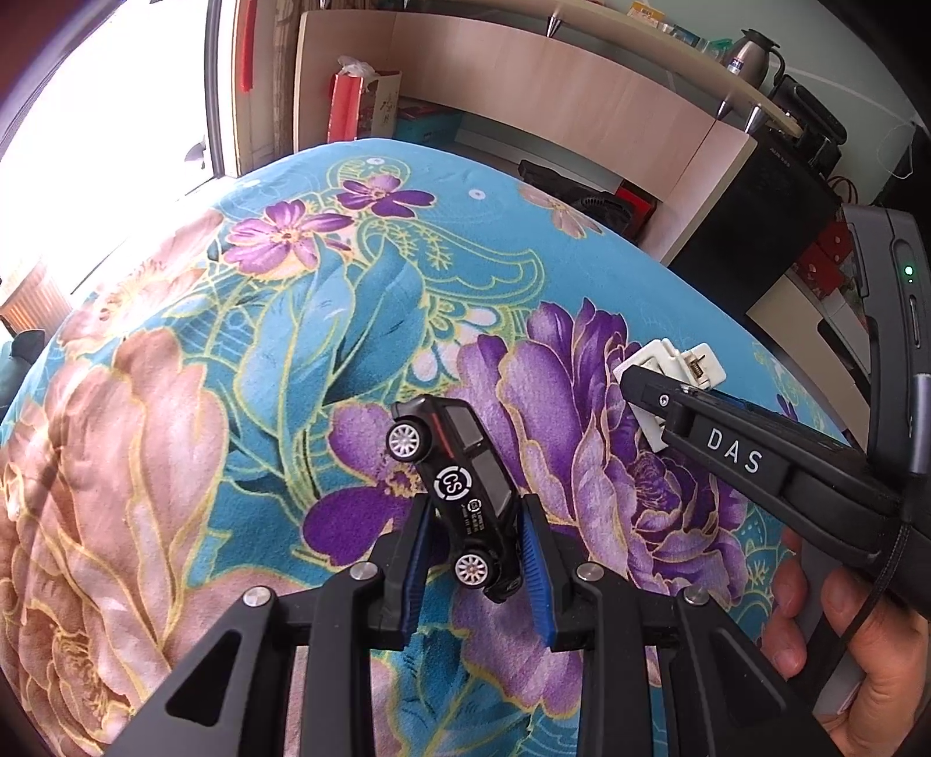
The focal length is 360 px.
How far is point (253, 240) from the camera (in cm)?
16.2
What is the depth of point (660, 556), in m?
0.14
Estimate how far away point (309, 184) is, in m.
0.20
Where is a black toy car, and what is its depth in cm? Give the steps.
Location: (437, 435)
Edge pixels: (436, 509), (506, 471)
Apparent size = √((506 − 436)² + (509 − 471)²) = 80 px
Real size ≈ 2.6 cm
Depth = focal length × real size ÷ apparent size = 360 × 2.6 ÷ 80 = 11.7 cm
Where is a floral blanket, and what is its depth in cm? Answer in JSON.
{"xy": [192, 442], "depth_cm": 10.7}
